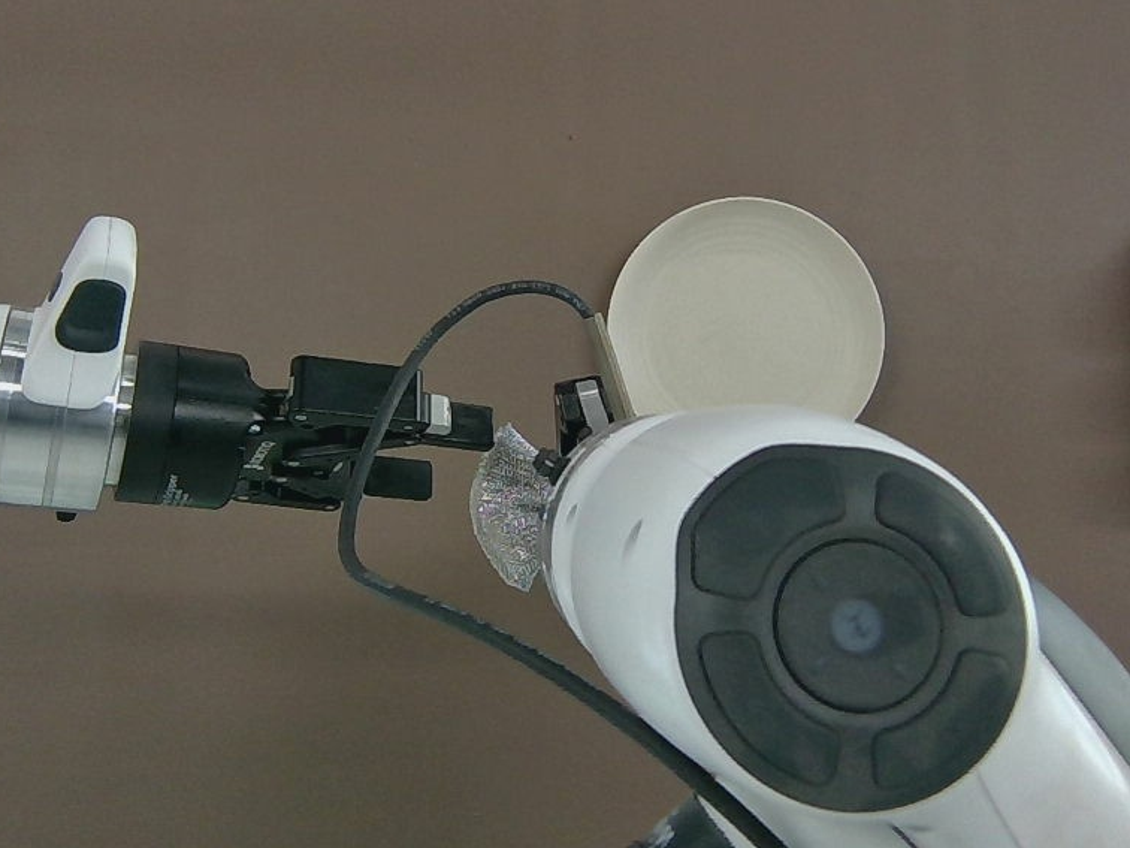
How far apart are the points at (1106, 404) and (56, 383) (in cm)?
78.9
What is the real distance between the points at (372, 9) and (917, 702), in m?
0.82
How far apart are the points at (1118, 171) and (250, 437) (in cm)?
77.1
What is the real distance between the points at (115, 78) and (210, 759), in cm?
57.4
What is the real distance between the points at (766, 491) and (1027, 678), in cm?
6.1
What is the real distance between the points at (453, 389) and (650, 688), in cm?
65.3
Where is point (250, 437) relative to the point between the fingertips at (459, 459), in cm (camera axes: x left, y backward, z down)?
8.9, 6.7, -1.7
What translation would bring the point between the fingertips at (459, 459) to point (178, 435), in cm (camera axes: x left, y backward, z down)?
11.4, 8.8, -1.9
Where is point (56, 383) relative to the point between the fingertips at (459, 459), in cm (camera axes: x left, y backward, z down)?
15.3, 11.6, -4.2
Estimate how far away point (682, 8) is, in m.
0.89
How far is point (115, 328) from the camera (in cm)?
42.2
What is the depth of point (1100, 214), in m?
0.88
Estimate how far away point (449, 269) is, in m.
0.87
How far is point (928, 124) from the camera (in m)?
0.88
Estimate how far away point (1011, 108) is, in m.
0.88
